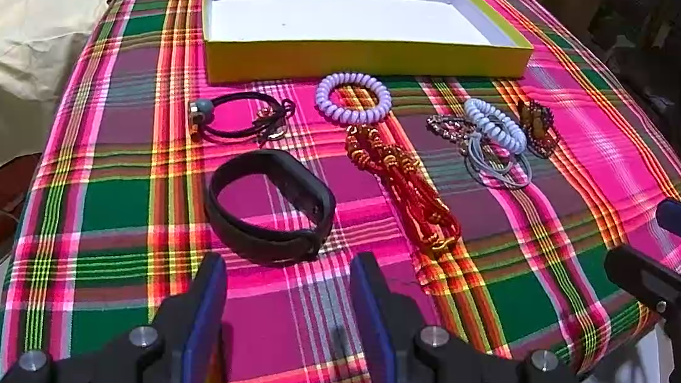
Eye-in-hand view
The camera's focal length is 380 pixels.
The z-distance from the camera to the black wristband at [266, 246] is 6.6 inches.
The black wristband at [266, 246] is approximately 2.6 inches in width.
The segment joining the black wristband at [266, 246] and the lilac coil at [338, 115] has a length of 4.1 inches.
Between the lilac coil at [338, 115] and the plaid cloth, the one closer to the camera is the plaid cloth.
